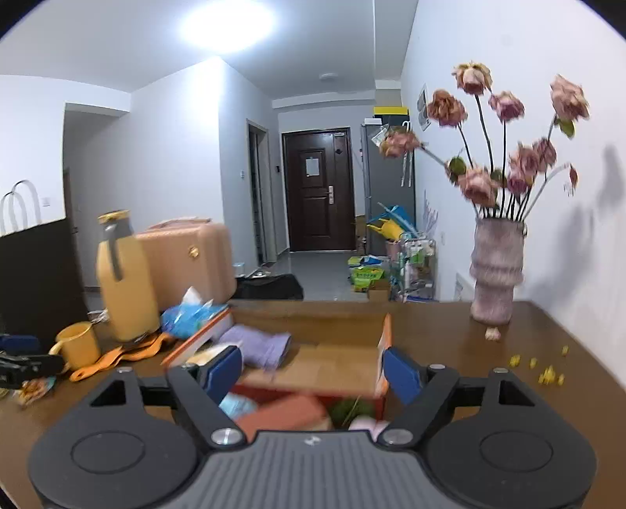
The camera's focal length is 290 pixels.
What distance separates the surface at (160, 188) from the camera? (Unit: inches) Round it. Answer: 112 in
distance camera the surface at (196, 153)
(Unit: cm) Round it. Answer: 268 cm
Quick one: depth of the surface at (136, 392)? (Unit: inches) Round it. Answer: 3 in
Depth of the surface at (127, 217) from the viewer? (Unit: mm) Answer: 584 mm
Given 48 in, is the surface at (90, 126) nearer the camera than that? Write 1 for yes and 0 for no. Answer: 0
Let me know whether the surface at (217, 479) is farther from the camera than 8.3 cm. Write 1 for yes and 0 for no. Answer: 0
